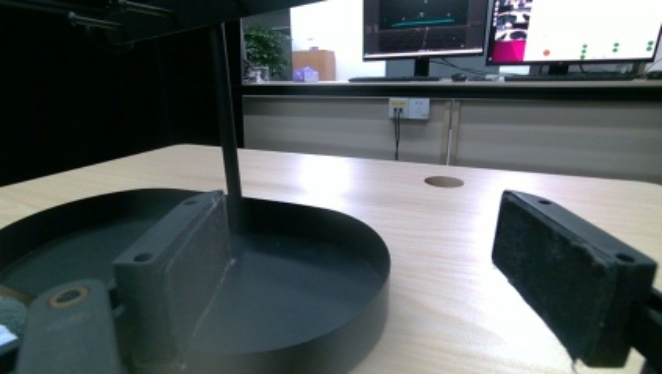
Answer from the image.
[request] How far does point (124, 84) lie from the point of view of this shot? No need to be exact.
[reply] I'd say 1.0 meters.
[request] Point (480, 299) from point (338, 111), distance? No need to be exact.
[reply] About 1.4 meters.
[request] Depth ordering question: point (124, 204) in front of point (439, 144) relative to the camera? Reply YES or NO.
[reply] YES
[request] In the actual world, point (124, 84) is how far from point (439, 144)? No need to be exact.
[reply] Estimated: 1.2 meters.
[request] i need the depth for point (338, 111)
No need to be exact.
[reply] 1.6 meters from the camera.
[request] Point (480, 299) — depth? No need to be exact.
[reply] I'd say 0.2 meters.
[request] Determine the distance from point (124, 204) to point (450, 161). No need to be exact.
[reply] It's about 1.3 meters.
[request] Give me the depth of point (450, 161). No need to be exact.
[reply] 1.4 meters or so.
